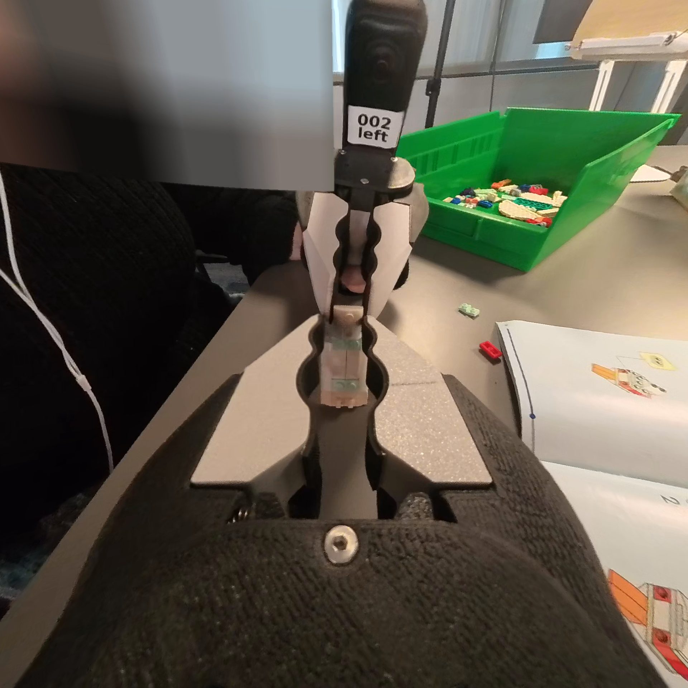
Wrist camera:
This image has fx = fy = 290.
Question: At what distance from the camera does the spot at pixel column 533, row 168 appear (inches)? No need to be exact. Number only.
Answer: 19

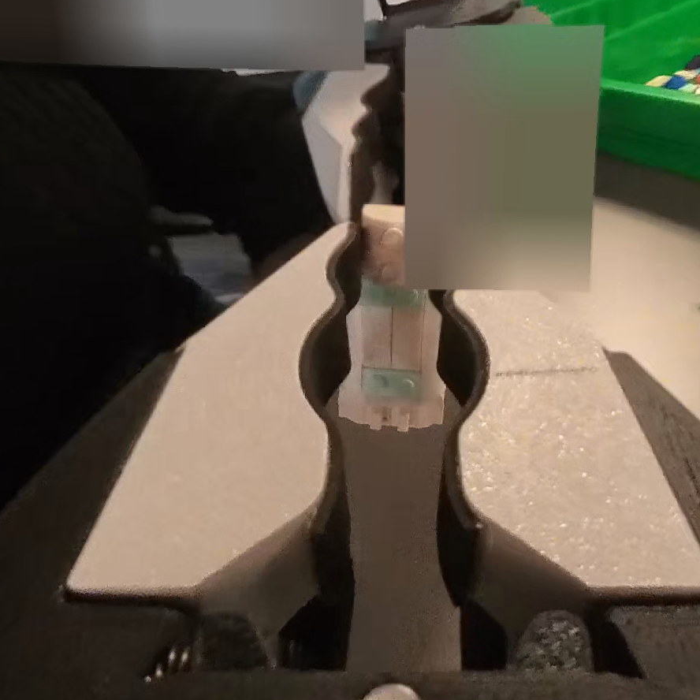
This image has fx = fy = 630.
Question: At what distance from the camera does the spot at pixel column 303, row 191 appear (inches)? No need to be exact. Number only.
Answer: 14

